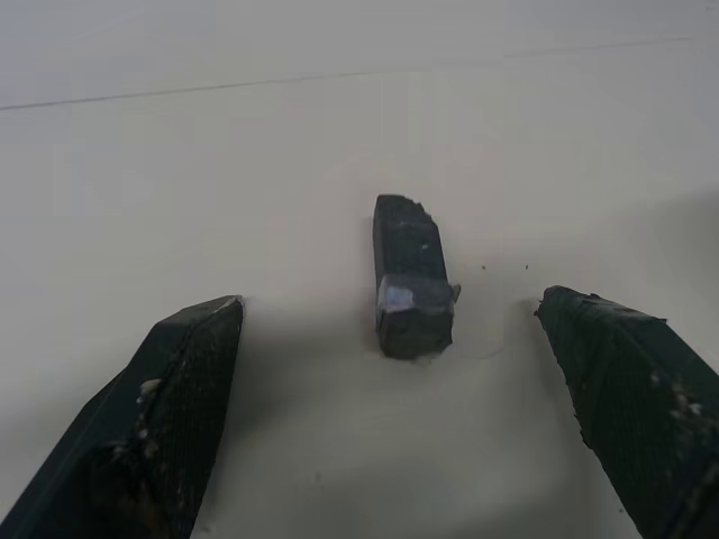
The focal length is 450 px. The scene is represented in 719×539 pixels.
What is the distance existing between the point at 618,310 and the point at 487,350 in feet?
0.104

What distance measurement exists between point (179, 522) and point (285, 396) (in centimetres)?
3.2

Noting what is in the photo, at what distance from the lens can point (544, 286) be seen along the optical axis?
0.372 ft

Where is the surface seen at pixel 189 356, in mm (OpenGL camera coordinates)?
(-27, -14, -71)

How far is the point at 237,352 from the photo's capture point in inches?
3.83

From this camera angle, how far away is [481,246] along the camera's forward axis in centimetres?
11.8

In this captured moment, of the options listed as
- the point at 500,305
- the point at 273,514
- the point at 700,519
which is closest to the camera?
the point at 700,519

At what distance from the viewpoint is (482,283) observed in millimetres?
112

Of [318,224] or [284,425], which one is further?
[318,224]

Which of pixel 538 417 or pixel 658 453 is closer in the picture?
pixel 658 453

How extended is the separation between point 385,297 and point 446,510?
1.69 inches

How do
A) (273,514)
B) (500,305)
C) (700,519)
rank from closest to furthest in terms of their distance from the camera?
1. (700,519)
2. (273,514)
3. (500,305)

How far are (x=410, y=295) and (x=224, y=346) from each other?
38 mm

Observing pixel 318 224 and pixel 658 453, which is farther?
pixel 318 224

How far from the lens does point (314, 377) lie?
0.097m

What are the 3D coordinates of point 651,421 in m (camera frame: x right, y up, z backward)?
(0.043, -0.022, -0.064)

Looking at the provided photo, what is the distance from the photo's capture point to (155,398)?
6.2 centimetres

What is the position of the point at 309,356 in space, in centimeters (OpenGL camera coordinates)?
(-1.1, -1.9, -9.9)

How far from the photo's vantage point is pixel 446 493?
0.284 feet

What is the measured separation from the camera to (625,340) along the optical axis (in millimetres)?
71

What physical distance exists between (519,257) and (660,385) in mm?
57

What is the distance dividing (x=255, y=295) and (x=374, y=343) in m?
0.030

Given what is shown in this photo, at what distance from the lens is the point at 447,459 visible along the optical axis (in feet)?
0.295
